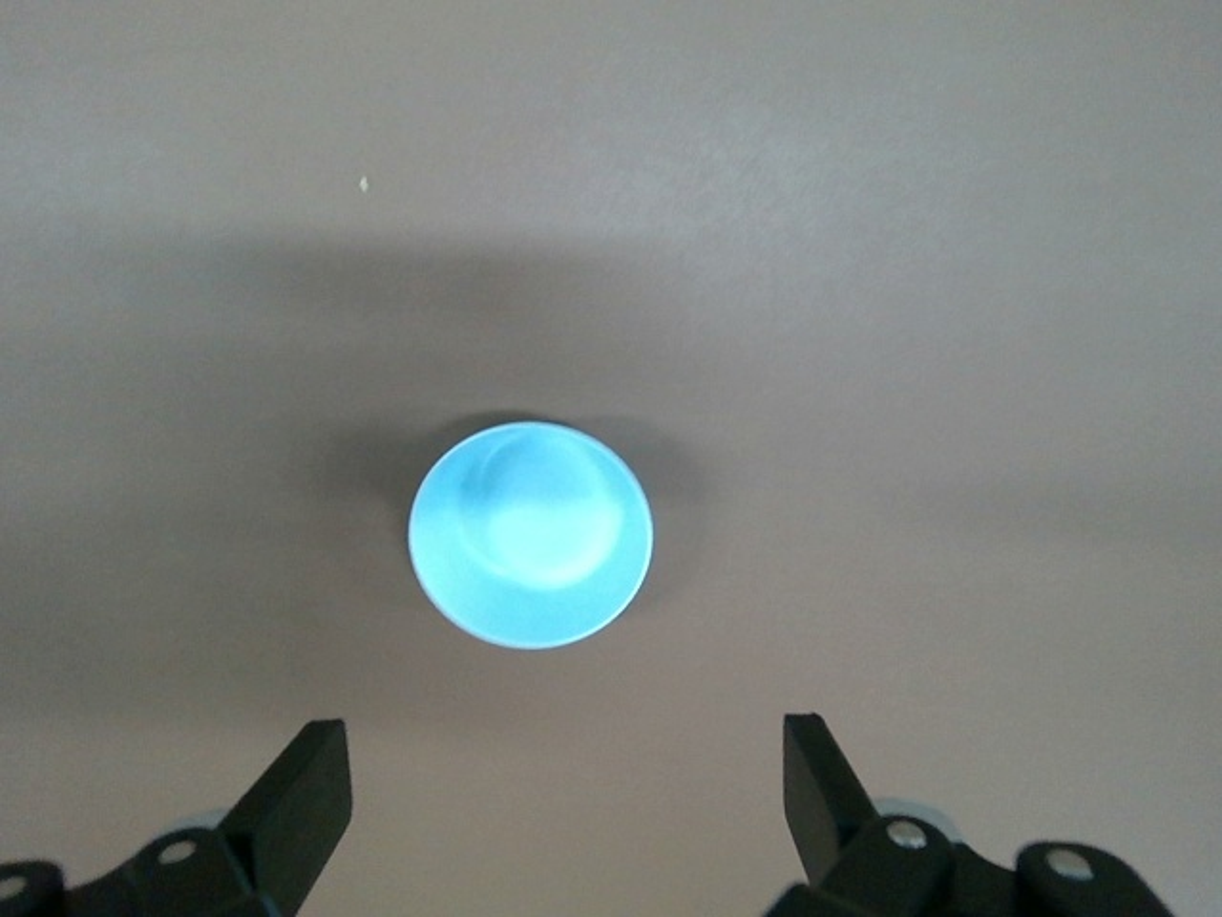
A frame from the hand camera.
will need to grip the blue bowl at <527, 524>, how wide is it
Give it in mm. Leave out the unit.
118
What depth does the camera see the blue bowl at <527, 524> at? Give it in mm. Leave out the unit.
403
